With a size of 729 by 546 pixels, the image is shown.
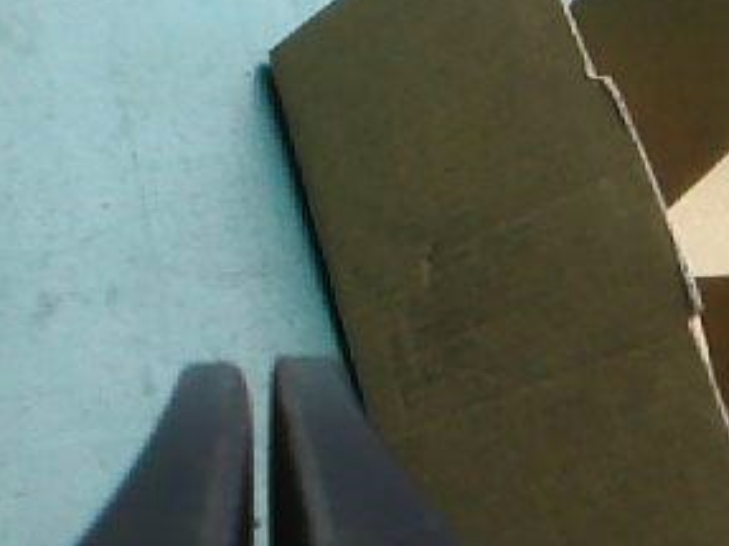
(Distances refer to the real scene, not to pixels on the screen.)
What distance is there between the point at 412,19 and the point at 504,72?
0.118 ft

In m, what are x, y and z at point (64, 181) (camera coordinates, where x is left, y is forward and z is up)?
(0.086, 0.354, 0.026)

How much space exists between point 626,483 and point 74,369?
0.143m

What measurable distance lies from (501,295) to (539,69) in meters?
0.056

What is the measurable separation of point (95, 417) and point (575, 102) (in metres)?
0.149

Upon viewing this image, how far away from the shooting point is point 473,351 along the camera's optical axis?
0.325m

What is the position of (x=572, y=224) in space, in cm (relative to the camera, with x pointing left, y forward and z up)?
(-4.8, 29.6, 1.1)

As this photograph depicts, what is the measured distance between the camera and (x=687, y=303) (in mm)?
276

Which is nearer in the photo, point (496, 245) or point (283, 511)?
point (283, 511)

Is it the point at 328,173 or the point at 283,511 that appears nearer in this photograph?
the point at 283,511

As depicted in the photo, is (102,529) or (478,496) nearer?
(102,529)

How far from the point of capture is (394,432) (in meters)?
0.351

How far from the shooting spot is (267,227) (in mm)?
375

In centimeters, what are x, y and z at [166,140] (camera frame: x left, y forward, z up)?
(5.9, 37.1, 3.9)

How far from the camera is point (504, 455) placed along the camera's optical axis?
0.320m

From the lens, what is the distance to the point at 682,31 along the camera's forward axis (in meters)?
0.362

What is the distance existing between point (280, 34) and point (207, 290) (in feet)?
0.309

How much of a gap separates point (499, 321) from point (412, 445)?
0.162ft

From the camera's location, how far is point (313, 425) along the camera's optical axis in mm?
103

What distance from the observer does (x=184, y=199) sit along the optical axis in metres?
0.367

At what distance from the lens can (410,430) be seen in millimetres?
346
